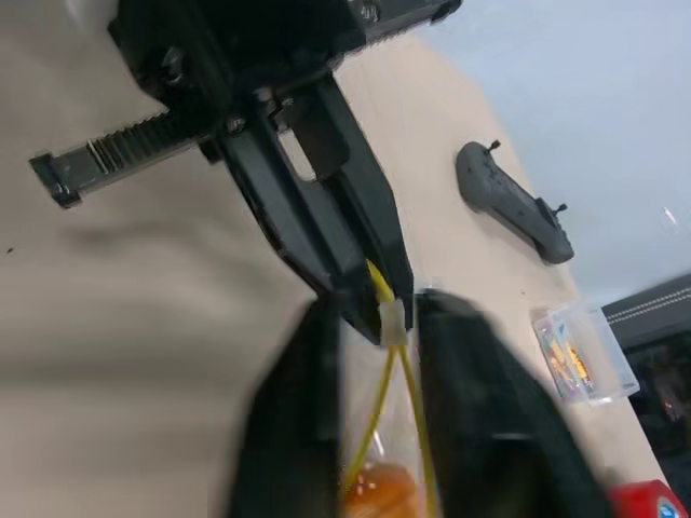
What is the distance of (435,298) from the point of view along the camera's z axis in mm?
87

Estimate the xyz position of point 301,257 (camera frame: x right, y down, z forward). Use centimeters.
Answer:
(-1.0, -0.1, 10.9)

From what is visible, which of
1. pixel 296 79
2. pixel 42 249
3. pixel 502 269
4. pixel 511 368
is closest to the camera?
pixel 511 368

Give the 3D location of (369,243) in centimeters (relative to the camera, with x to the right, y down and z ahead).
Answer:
(0.8, -0.4, 11.6)

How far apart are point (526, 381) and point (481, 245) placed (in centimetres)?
39.2

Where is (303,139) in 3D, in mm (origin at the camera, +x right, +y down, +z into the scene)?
(-11, -37, 132)

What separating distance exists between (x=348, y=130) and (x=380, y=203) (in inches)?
0.90

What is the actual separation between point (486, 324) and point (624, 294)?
926 mm

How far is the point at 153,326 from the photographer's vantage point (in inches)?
6.58

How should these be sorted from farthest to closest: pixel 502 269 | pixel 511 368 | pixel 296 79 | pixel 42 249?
pixel 502 269 → pixel 42 249 → pixel 296 79 → pixel 511 368

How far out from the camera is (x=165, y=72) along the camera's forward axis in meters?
0.114

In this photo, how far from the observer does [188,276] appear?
185 millimetres

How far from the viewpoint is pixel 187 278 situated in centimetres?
18.4

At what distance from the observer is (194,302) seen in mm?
182

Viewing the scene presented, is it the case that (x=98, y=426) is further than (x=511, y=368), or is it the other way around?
(x=98, y=426)

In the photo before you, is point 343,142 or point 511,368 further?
point 343,142

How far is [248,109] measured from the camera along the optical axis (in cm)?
10.7

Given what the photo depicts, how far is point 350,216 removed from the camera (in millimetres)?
118

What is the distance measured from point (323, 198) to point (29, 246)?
0.113 meters

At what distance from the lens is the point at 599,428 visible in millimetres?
442

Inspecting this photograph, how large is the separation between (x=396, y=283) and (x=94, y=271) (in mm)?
118

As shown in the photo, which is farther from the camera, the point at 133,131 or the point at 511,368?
the point at 133,131

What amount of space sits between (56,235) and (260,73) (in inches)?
4.31
